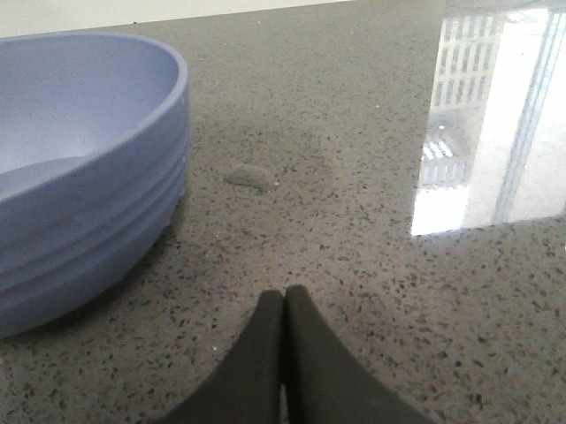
In the camera picture, the vertical way to aim at the light blue ribbed bowl at (80, 167) is up.
The arm's lateral step to align the jaws with the light blue ribbed bowl at (80, 167) is 5.0 cm to the left.
